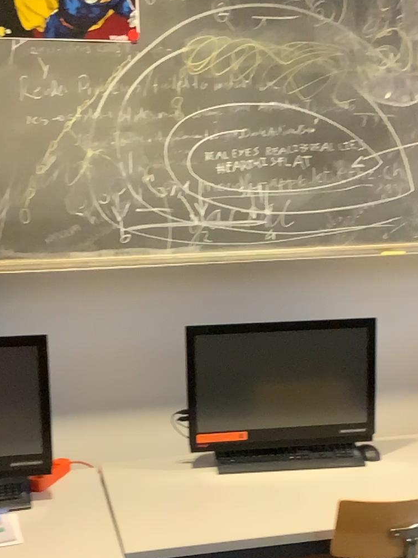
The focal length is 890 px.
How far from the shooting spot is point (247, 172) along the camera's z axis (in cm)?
272

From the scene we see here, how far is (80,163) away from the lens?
2619 mm

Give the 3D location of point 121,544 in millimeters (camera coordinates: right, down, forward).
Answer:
(-208, 636, 2110)

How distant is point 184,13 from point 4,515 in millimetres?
1498

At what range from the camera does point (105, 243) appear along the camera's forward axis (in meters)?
2.65

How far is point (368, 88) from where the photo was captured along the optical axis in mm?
2774

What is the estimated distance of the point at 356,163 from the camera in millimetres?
2789

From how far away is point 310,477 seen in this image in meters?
2.45

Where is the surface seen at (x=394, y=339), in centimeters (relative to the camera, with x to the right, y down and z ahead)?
(66, 22, 316)

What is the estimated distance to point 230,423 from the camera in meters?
2.67

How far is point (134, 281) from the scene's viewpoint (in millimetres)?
2924

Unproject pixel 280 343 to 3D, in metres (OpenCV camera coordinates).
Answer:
(0.21, 0.19, 2.63)

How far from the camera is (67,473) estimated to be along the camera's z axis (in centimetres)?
259

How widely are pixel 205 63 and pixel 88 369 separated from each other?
3.43 ft
